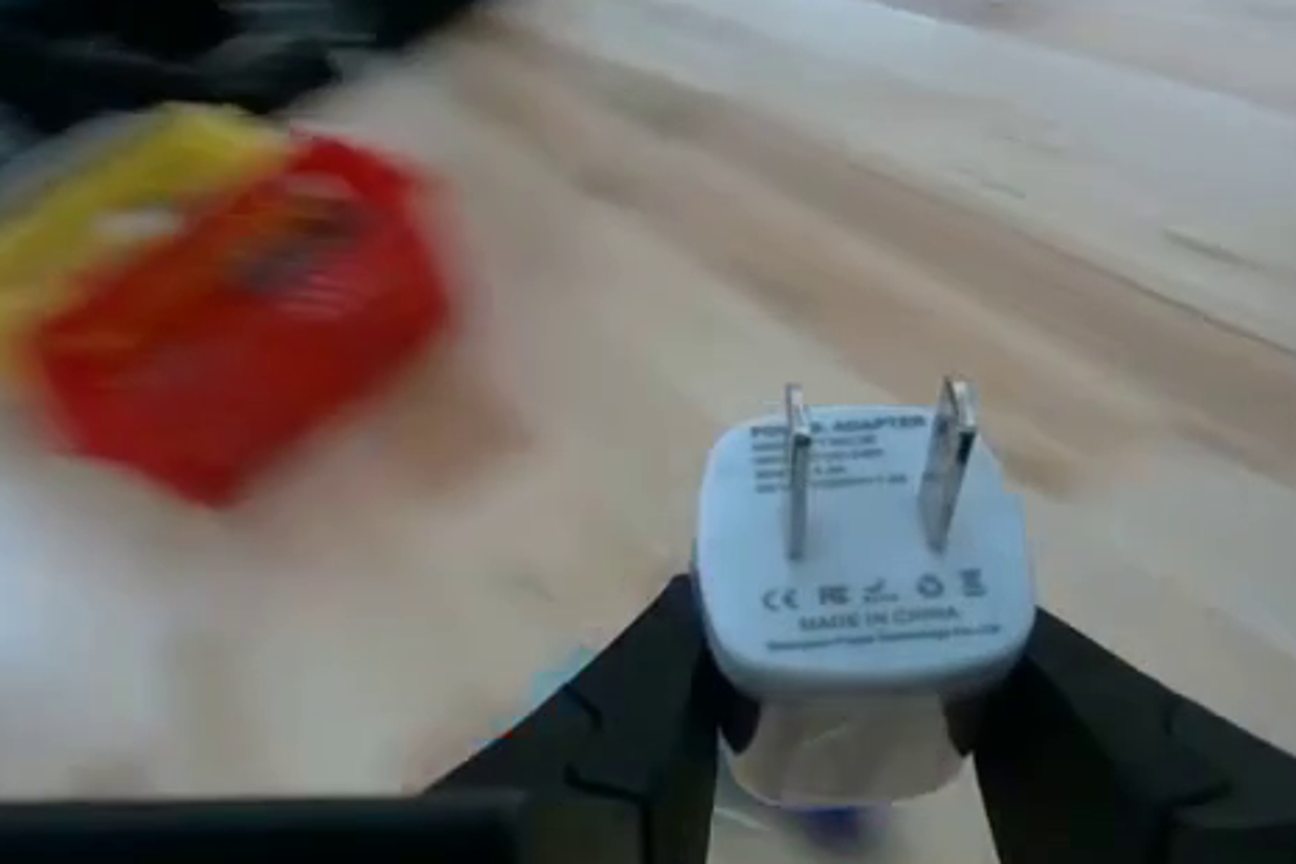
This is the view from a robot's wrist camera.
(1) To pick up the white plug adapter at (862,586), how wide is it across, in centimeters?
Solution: Somewhere near 3 centimeters.
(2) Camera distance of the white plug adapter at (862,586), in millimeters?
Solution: It's about 78 millimeters away.
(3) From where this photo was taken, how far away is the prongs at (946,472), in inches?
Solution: The prongs at (946,472) sits about 3 inches away.
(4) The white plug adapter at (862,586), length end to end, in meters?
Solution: Roughly 0.04 meters at its longest.
